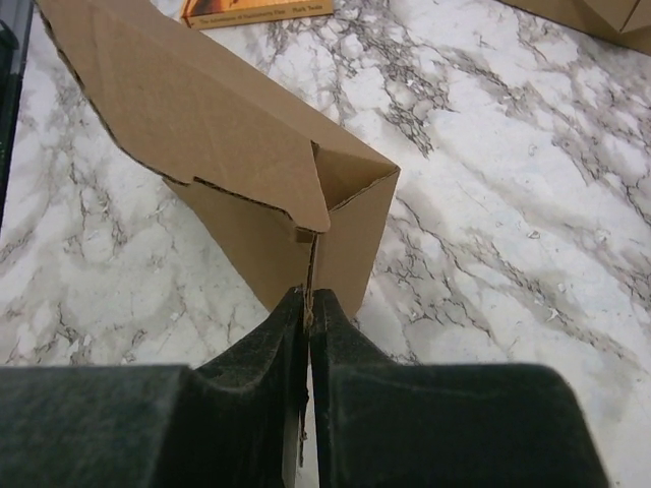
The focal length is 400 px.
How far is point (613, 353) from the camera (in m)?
0.239
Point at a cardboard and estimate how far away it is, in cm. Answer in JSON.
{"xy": [620, 22], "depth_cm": 31.6}
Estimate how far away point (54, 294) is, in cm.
31.6
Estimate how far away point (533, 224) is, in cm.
28.7
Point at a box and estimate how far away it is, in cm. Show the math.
Location: (234, 15)
Endpoints: (181, 14), (324, 14)
Apparent size = 324 - 181 = 143 px
True size ~ 16.3 cm
Distance from the camera = focal length * true size / apparent size = 400 * 16.3 / 143 = 45.6 cm
